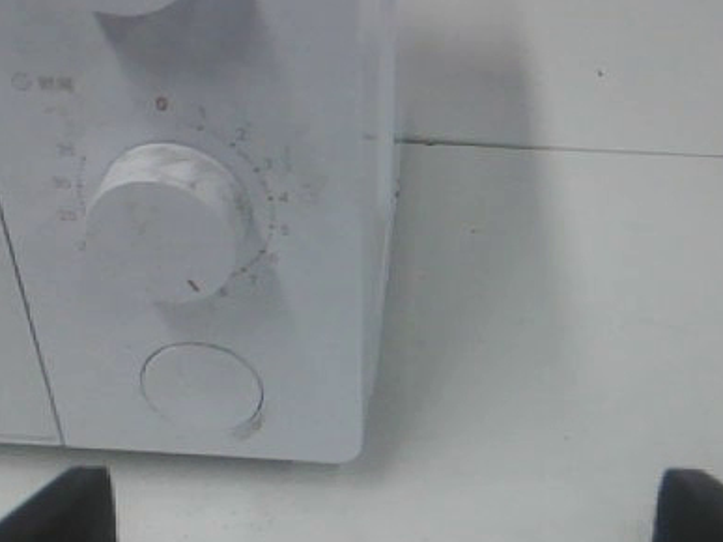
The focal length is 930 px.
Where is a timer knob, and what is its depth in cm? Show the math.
Position in the image: (165, 217)
Endpoints: (99, 189), (244, 261)
Size in the image = sqrt((244 - 99)^2 + (261 - 189)^2) = 162 px
Actual size: about 3.7 cm
Distance from the camera = focal length * actual size / size in the image = 930 * 3.7 / 162 = 21.2 cm
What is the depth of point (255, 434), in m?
0.283
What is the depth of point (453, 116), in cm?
53.3
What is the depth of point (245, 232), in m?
0.233
